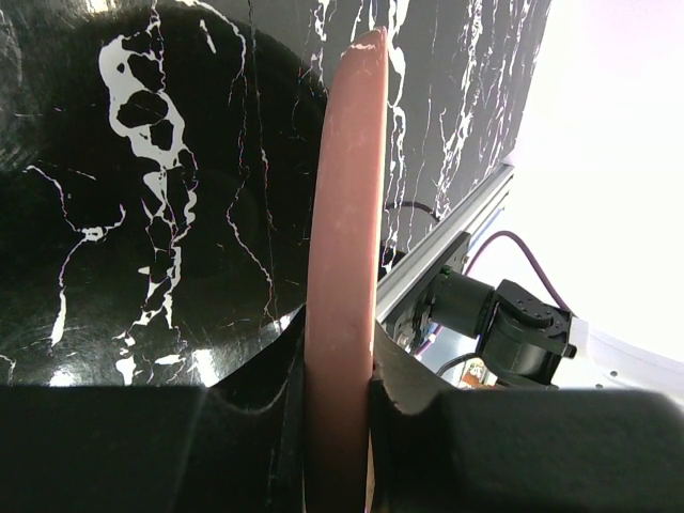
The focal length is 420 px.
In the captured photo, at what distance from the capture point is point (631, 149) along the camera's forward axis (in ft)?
1.824

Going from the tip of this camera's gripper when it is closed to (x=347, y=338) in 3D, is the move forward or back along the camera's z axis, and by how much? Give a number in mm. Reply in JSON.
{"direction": "back", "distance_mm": 61}

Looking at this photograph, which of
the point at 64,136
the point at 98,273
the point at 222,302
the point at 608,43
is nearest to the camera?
the point at 64,136

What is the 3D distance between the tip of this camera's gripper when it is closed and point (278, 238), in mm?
82

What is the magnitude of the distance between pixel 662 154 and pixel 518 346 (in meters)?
0.365

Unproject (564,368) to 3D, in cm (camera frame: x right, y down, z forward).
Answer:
(20.5, 10.0, 38.3)

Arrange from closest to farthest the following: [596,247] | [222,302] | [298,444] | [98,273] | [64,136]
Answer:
1. [298,444]
2. [64,136]
3. [98,273]
4. [222,302]
5. [596,247]

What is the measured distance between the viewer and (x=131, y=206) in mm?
143

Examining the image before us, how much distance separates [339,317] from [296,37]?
0.469 feet

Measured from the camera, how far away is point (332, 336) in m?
0.088

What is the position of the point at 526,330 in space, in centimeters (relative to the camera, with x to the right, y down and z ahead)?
(17.0, 6.6, 38.6)

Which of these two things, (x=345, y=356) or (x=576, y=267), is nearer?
(x=345, y=356)

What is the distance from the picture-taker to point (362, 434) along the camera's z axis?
3.45 inches

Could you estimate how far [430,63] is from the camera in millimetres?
294

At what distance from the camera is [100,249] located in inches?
5.46

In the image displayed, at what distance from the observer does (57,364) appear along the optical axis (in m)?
0.140

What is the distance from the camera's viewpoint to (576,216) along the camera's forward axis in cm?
63.9

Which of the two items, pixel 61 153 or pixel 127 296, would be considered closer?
pixel 61 153

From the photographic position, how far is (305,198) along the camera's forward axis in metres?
0.226

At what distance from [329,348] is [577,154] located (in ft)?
2.077

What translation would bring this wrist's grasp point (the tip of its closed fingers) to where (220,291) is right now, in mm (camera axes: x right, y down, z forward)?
(-56, -5, 46)

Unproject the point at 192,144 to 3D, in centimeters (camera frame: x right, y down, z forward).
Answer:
(-5.6, -4.3, 15.4)

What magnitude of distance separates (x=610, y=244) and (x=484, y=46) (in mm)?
418

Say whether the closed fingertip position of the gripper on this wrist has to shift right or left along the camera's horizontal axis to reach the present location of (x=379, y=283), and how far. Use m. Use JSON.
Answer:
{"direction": "right", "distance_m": 0.033}

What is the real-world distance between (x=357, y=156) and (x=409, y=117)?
0.227 m

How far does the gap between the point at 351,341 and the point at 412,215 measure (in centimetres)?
29.1

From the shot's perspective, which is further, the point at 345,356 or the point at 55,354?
the point at 55,354
